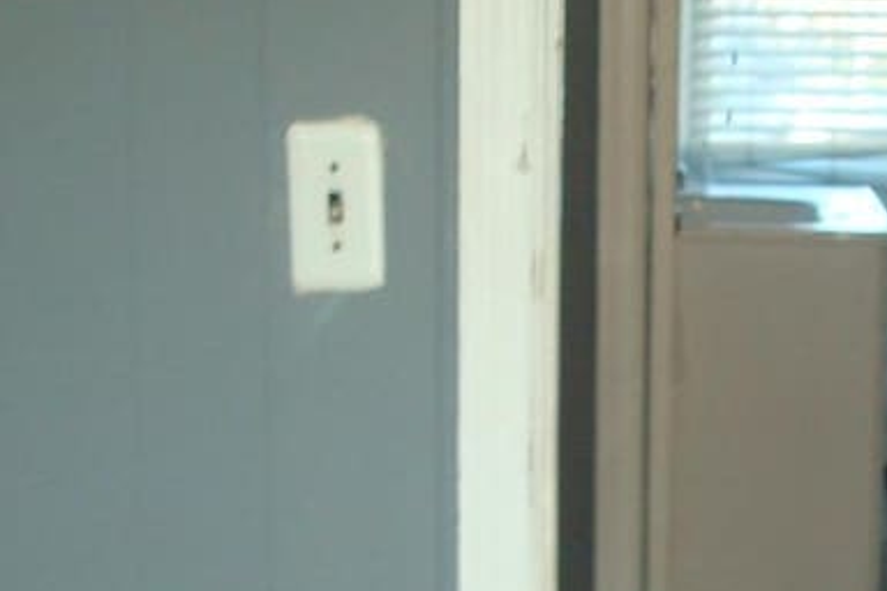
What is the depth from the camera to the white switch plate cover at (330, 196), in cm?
188.2
